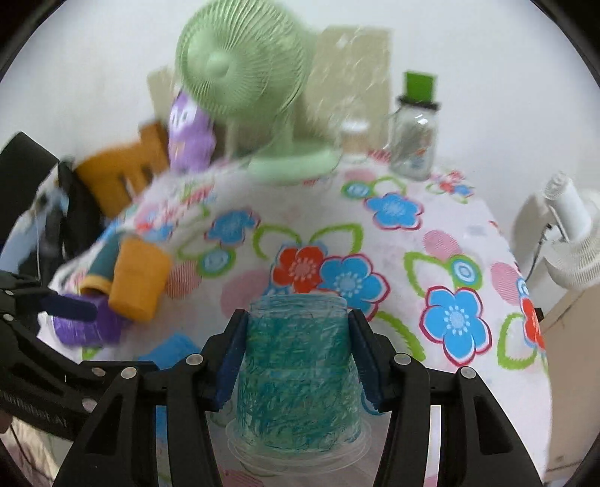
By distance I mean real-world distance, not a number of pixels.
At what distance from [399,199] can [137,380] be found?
1.147 ft

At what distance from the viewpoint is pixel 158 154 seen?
20.04 inches

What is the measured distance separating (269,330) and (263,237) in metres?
0.19

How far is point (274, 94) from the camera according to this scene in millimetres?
247

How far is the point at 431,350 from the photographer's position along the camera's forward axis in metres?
0.16

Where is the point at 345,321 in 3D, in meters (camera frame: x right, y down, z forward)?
(0.022, 0.031, 0.105)

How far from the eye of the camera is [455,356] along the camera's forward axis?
14.9 centimetres

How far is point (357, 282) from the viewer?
21.8cm

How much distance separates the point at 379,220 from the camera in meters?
0.28

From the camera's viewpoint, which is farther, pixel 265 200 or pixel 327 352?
pixel 265 200

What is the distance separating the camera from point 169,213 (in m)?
0.36

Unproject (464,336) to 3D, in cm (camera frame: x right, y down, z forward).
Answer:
(14.9, 7.2, 15.9)

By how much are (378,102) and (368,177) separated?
0.19 meters

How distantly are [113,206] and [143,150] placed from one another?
15.42 inches

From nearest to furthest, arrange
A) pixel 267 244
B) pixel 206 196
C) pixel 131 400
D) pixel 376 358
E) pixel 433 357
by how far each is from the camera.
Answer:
pixel 131 400 < pixel 376 358 < pixel 433 357 < pixel 267 244 < pixel 206 196

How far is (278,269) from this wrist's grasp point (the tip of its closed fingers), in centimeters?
11.7

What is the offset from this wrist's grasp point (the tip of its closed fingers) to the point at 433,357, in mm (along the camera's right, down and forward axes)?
(110, 47, 24)

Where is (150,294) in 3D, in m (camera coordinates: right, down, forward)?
(-0.149, 0.039, 0.196)

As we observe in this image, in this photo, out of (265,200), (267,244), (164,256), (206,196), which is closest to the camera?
(164,256)

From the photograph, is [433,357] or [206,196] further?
[206,196]

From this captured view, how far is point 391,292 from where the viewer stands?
0.672 ft

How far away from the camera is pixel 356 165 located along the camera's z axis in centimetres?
40.1

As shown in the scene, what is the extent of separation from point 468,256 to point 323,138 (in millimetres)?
390

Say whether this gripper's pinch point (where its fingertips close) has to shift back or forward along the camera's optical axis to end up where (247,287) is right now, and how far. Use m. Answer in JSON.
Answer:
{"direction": "forward", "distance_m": 0.099}

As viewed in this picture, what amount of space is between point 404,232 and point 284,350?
227 mm

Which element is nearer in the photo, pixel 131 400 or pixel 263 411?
pixel 131 400

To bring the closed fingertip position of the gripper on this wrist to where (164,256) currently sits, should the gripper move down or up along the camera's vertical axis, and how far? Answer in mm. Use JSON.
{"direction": "up", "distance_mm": 36}
